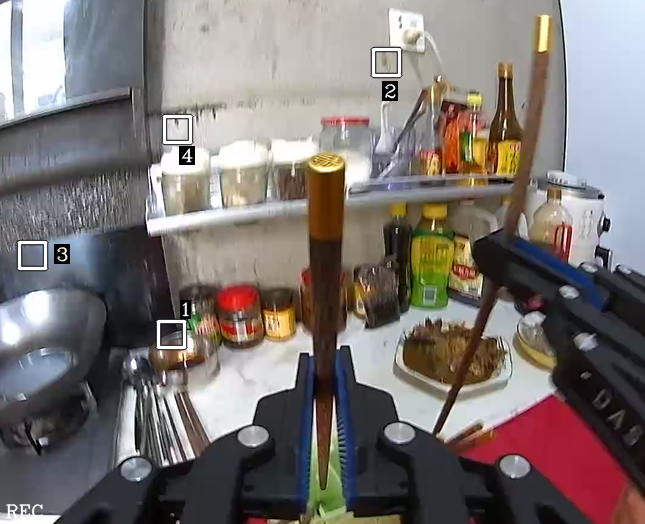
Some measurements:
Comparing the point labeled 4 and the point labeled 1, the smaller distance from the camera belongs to the point labeled 4.
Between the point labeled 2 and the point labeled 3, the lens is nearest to the point labeled 3.
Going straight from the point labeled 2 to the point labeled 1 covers 713 mm.
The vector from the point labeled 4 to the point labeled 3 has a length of 378 mm.
